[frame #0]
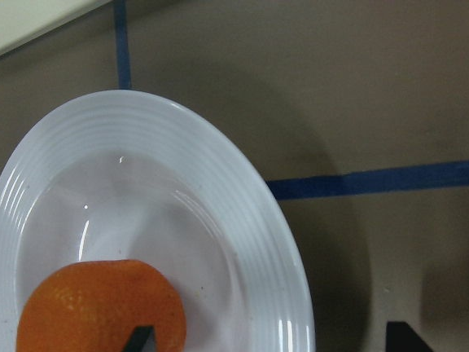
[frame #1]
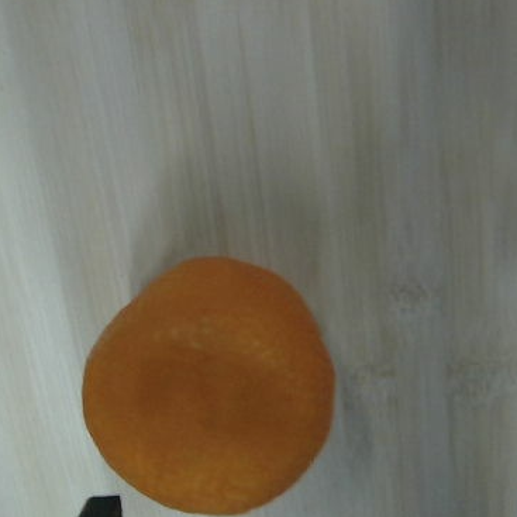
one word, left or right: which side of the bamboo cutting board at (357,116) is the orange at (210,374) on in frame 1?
left
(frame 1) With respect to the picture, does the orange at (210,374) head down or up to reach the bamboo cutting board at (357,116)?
up
